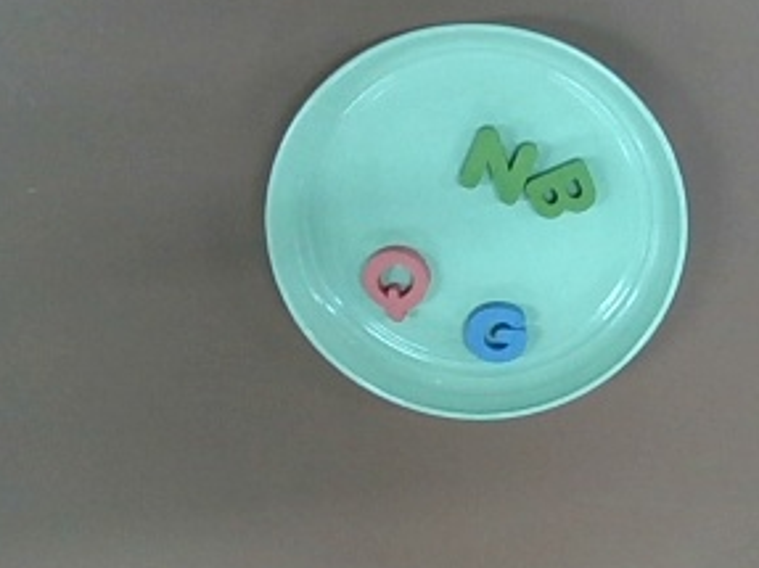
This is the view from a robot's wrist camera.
The pale green plate near x=371, y=157 lies at roughly 0.49 m from the camera.
The breadth of the pale green plate near x=371, y=157 is about 0.20 m.
